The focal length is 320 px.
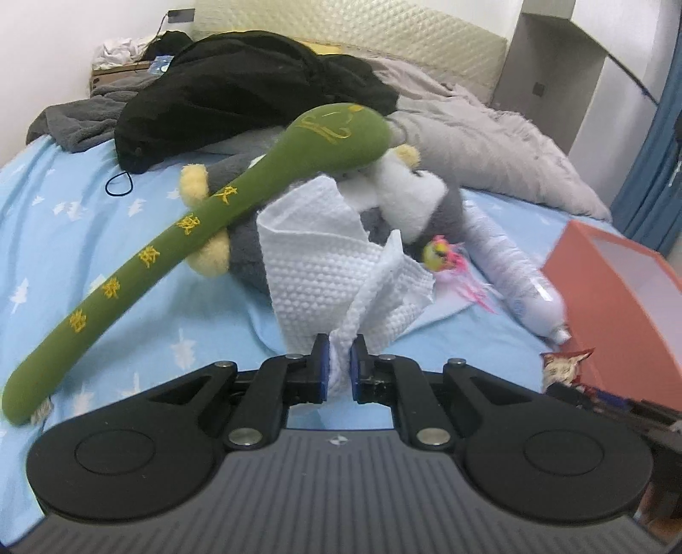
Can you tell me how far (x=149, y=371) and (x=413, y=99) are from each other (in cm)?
97.9

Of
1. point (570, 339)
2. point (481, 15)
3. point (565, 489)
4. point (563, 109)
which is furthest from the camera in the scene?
point (563, 109)

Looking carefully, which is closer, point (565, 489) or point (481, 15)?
point (565, 489)

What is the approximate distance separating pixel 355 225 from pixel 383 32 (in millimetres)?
1802

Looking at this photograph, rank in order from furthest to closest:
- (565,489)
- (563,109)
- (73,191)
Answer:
(563,109)
(73,191)
(565,489)

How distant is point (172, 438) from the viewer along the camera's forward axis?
54 mm

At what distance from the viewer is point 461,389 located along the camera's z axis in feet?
0.263

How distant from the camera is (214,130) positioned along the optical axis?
0.437m

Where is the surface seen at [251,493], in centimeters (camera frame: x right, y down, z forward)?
(-1.5, 3.9, 4.3)

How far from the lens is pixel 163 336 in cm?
23.4

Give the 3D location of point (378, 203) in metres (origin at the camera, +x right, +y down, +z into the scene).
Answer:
(0.037, -0.064, 0.315)

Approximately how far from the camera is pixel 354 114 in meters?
0.282

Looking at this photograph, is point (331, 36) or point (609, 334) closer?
point (609, 334)

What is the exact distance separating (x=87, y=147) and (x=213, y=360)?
0.554m

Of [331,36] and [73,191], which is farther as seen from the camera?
[331,36]

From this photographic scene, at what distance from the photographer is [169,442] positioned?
0.052 m

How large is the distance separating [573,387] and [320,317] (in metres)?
0.195

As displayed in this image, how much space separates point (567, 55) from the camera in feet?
4.299

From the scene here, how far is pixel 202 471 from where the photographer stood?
46 mm

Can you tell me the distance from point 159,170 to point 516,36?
6.953ft

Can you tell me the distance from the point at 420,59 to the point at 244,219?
1.780m

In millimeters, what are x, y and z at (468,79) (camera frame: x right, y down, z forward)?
(767, -1129, 1574)

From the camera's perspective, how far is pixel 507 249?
1.189 ft
